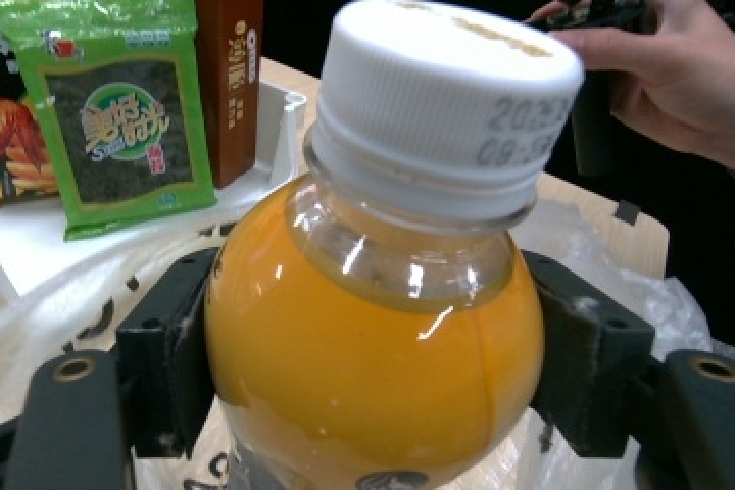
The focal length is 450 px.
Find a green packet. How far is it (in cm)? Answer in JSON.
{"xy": [103, 52], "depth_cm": 27.7}
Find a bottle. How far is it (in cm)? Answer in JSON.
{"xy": [374, 327], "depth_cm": 6.4}
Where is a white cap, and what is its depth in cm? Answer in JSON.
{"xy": [452, 82], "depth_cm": 4.8}
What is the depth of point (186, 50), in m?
0.30
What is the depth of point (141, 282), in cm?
22.8
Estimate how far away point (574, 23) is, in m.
0.28
